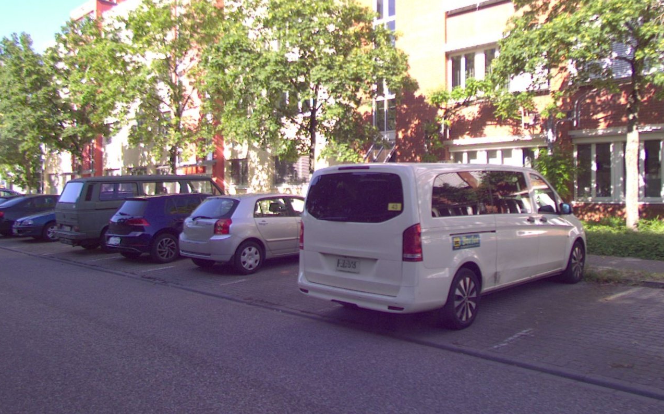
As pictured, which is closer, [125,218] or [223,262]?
[223,262]

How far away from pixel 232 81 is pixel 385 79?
600 centimetres

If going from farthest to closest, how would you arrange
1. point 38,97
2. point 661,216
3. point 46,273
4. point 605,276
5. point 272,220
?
point 38,97, point 661,216, point 46,273, point 272,220, point 605,276

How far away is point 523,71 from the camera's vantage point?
425 inches

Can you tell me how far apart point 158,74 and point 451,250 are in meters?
19.4

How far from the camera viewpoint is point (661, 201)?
581 inches

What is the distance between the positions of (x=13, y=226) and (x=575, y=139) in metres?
17.8

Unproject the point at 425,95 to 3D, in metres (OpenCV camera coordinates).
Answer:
(3.68, -4.24, 19.91)

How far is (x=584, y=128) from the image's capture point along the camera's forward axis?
52.4ft

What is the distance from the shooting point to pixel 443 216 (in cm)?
541

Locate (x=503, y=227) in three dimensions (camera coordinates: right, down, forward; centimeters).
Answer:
(211, 24, 630)

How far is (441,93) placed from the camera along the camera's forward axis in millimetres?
17701

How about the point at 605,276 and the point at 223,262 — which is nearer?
the point at 605,276

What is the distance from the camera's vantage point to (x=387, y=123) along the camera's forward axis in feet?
73.9

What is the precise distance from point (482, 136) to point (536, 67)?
8599 mm

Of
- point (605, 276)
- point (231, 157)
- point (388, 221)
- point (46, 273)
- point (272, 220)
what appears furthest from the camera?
point (231, 157)

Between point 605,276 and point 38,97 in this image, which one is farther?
point 38,97

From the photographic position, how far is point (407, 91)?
1727 cm

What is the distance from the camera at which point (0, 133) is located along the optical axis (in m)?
37.3

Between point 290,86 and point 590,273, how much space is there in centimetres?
955

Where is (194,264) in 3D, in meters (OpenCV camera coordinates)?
(-2.77, 1.14, 10.79)

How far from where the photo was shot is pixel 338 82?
573 inches

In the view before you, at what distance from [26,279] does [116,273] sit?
1498 millimetres
